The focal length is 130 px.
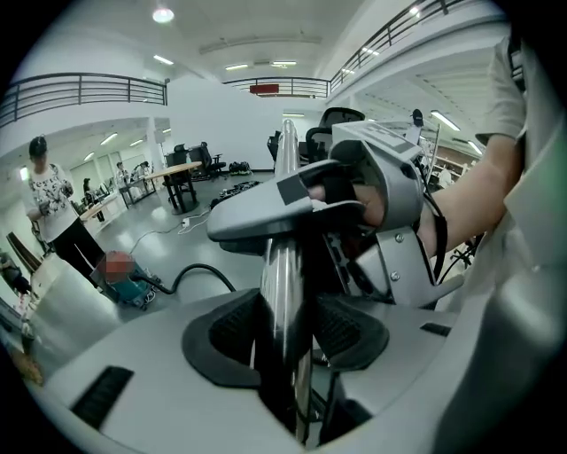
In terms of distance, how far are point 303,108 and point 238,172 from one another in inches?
165.66

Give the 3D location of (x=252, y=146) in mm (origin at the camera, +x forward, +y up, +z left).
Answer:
(4046, 2593, 1025)

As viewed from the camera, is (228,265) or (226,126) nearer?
(228,265)

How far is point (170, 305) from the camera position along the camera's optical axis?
806 mm

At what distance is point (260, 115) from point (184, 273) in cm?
464.2

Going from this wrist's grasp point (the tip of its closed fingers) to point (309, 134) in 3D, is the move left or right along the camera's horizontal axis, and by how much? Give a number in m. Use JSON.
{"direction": "right", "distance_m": 0.176}

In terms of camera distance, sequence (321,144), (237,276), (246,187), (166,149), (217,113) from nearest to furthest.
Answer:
(321,144), (237,276), (246,187), (217,113), (166,149)

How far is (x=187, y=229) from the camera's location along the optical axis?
1692 millimetres

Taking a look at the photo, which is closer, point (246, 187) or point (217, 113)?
point (246, 187)

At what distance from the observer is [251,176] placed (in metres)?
4.112

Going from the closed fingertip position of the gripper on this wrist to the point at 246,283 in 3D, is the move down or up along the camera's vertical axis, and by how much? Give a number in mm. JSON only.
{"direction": "down", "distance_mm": 445}

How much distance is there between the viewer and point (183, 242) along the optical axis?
1459 mm

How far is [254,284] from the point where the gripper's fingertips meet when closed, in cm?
108.1

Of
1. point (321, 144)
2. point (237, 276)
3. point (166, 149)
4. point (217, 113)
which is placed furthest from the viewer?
point (166, 149)

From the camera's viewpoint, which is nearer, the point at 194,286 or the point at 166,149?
the point at 194,286

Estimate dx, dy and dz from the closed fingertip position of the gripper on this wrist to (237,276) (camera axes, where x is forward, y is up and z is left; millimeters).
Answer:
(1010, -406, 408)

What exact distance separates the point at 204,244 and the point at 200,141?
423.6 centimetres

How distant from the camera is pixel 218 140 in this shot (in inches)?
149.09

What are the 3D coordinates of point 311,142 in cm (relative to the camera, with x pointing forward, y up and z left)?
(85.0, 58.1, -20.1)

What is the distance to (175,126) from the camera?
3.320 meters

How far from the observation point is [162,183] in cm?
239.1

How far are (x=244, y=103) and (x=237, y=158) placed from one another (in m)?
1.820

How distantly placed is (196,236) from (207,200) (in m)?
1.210

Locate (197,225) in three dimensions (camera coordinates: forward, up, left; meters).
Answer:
(1.780, -0.015, 1.259)

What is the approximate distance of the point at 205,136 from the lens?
3.664 metres

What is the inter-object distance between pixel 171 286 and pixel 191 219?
4.113 ft

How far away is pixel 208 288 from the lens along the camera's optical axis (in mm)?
990
